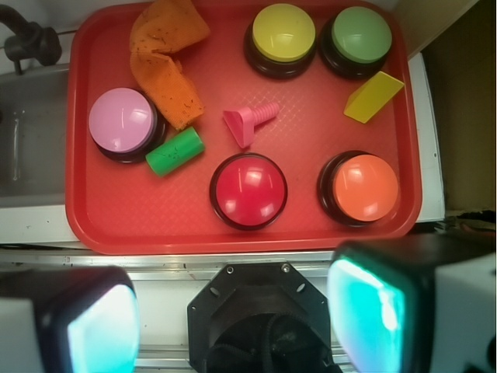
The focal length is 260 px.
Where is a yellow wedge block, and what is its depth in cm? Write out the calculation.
Pixel: (373, 97)
Edges: (350, 117), (391, 76)
Size in the image = √((391 - 350)² + (117 - 76)²) = 58 px
Real size ≈ 6.6 cm
Depth = focal length · real size / size in the image = 260 · 6.6 / 58 = 29.6 cm
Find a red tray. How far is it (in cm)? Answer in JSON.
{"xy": [94, 224], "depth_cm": 30.0}
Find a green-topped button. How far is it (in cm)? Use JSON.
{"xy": [360, 35], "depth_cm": 28.1}
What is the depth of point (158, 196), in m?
0.303
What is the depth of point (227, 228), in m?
0.302
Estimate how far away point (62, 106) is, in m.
0.315
